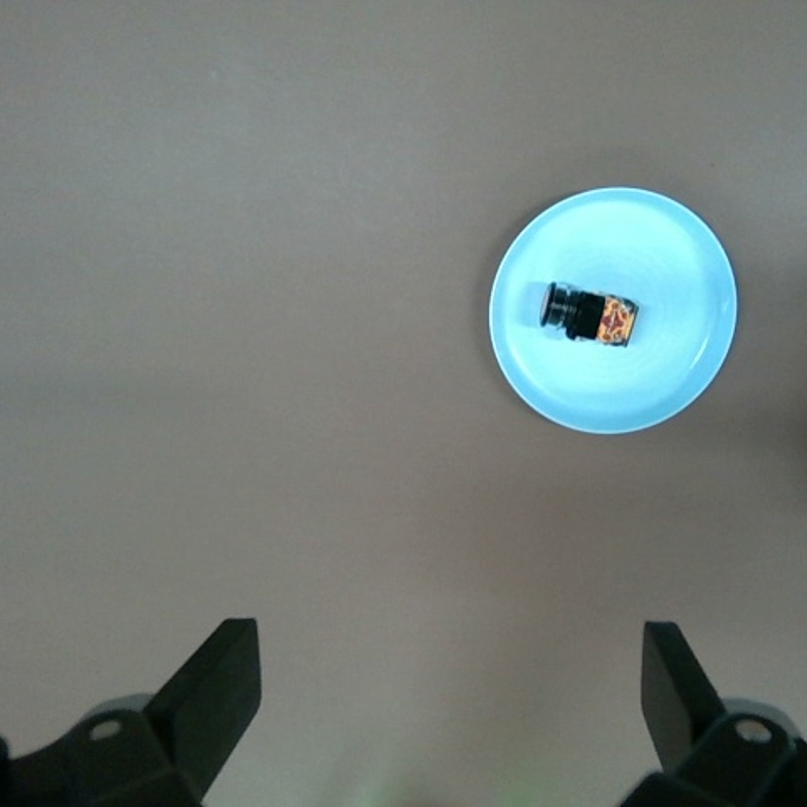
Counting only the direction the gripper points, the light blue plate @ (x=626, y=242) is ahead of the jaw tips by 0.341 m.
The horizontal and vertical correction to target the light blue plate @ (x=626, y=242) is 0.111 m to the right and 0.159 m up.
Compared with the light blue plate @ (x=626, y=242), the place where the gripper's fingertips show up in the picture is lower.
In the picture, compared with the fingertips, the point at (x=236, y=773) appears lower.
